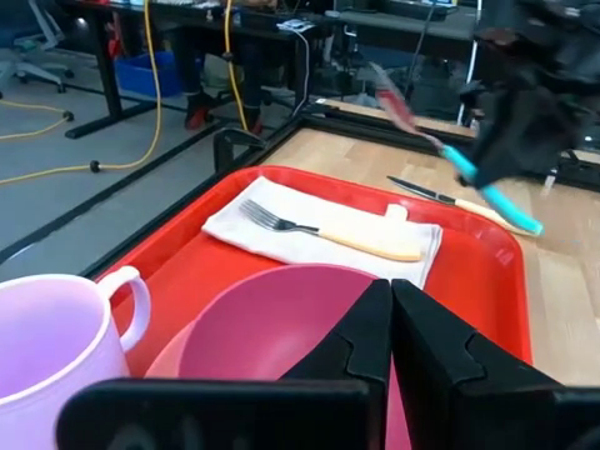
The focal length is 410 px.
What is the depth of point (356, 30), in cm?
100.3
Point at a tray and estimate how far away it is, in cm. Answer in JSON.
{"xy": [189, 264], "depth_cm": 39.8}
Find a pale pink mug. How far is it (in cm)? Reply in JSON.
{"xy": [30, 344], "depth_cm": 24.0}
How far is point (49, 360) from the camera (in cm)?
24.8
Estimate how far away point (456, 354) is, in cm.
6.6
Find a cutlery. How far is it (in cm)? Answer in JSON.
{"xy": [373, 243], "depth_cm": 44.3}
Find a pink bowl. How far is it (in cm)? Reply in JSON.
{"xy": [266, 320], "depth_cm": 27.7}
